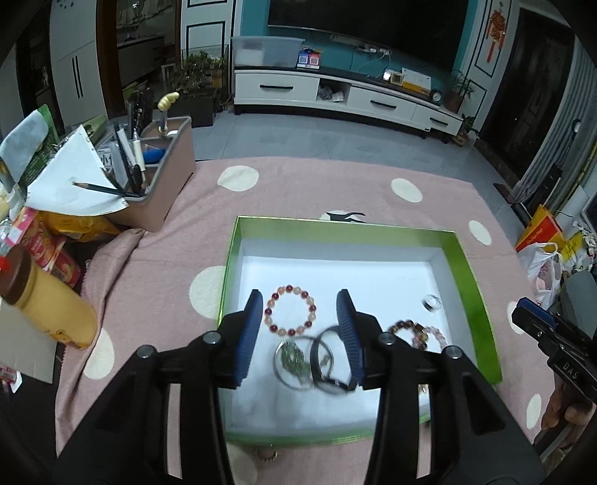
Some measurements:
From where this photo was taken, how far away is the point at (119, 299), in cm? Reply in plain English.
From where the picture was taken, the point at (119, 299) is about 21 centimetres away.
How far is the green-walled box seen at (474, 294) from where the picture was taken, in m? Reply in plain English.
The camera is separated from the green-walled box seen at (474, 294) by 0.21 metres.
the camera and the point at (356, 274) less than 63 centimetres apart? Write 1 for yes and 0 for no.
1
